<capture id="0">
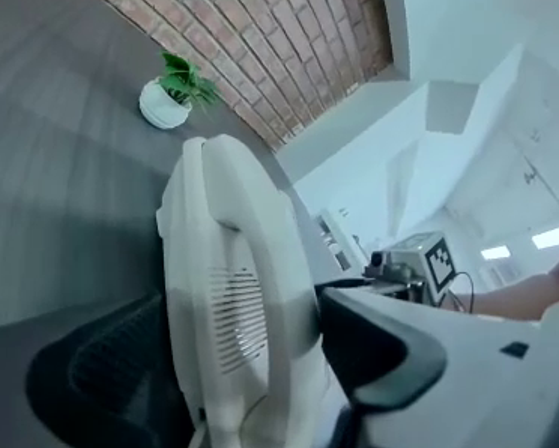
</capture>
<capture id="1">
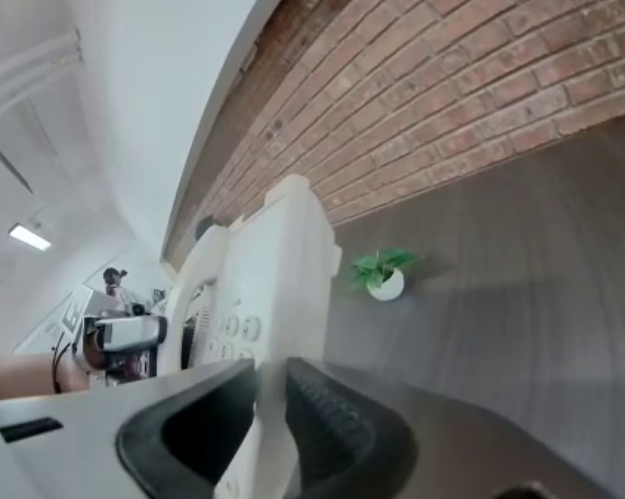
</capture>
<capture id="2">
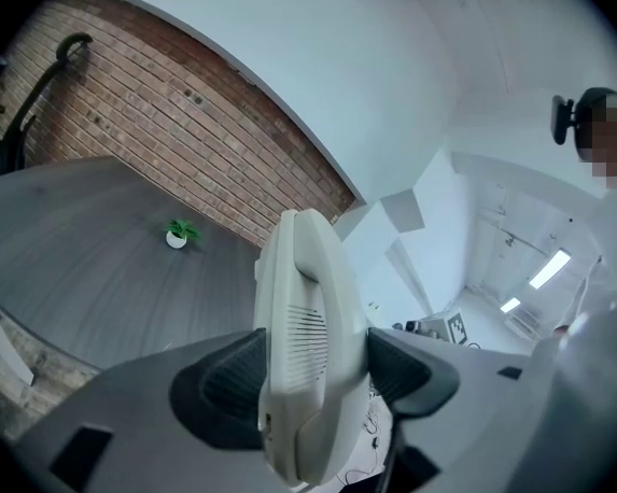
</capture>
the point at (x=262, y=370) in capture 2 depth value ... 8 centimetres
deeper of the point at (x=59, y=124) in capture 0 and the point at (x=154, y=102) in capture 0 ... The point at (x=154, y=102) in capture 0
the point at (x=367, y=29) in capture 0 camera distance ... 64 centimetres
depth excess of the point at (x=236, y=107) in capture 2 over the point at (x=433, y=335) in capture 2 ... 41 centimetres
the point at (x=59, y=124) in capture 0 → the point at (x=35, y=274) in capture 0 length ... 11 centimetres
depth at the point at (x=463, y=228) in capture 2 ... 182 centimetres
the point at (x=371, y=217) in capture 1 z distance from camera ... 74 centimetres
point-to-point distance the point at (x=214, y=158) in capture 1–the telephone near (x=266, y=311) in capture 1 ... 117 centimetres
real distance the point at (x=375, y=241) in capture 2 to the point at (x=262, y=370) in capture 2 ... 112 centimetres
